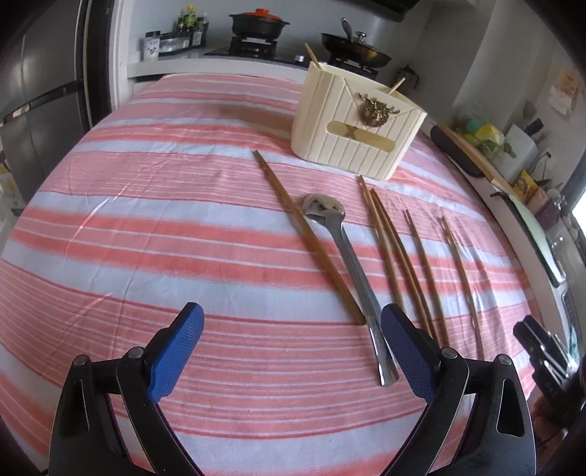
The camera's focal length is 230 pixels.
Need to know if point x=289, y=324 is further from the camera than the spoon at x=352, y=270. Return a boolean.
False
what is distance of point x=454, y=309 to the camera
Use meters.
0.195 m.
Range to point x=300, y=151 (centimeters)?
28.3 cm.
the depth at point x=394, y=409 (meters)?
0.122 m.
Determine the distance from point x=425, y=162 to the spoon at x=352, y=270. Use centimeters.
39.7 cm.
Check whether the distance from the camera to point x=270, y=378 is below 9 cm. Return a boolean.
False
